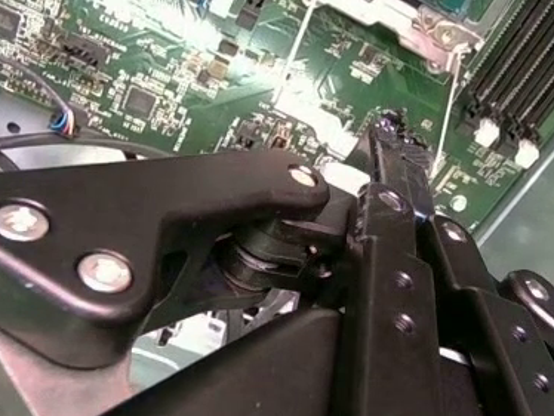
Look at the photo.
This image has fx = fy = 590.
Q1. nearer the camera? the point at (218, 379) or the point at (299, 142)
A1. The point at (218, 379).

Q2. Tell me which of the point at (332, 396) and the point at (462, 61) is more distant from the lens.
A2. The point at (462, 61).

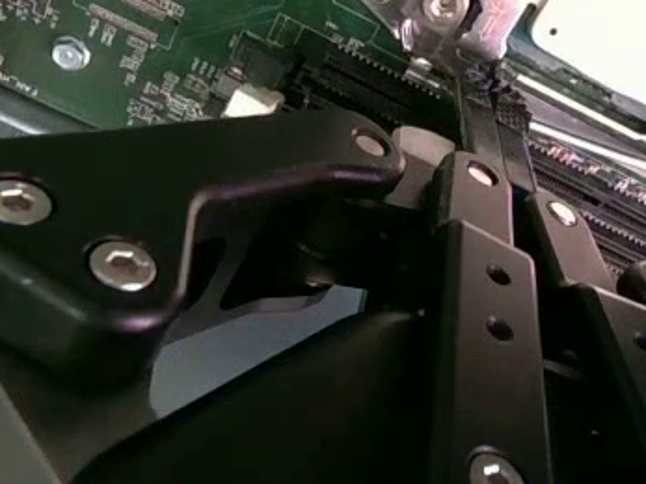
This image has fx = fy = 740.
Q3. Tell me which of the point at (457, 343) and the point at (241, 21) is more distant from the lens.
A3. The point at (241, 21).

